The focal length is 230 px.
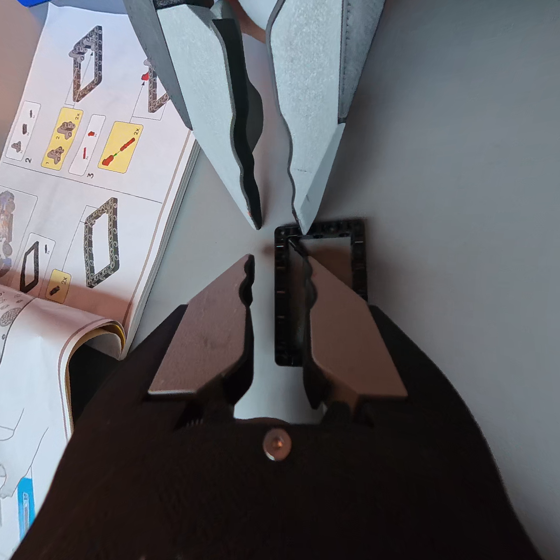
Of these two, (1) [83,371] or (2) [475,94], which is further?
(1) [83,371]

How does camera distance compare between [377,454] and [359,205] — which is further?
[359,205]

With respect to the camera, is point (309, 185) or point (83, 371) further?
point (83, 371)

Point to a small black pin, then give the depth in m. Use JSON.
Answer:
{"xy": [295, 246], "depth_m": 0.153}

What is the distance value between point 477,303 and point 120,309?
232 millimetres

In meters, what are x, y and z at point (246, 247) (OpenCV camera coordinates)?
(-0.023, -0.023, 0.164)

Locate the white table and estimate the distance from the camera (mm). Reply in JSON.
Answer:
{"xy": [454, 212], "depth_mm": 140}

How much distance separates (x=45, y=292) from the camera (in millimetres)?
189

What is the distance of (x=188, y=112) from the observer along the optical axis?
110mm

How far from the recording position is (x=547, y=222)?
0.13 metres

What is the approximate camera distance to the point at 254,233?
0.538ft

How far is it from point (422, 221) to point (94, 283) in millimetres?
237

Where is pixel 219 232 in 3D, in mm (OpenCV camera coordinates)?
(-44, -35, 170)

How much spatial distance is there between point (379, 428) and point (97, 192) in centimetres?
24.3

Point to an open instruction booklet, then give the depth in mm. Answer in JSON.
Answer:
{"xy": [91, 187], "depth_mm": 192}

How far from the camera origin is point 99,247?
7.25 inches

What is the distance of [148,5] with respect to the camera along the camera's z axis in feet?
0.29

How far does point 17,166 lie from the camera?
21.2 centimetres

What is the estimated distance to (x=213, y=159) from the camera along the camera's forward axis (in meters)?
0.12

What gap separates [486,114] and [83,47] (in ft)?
1.08
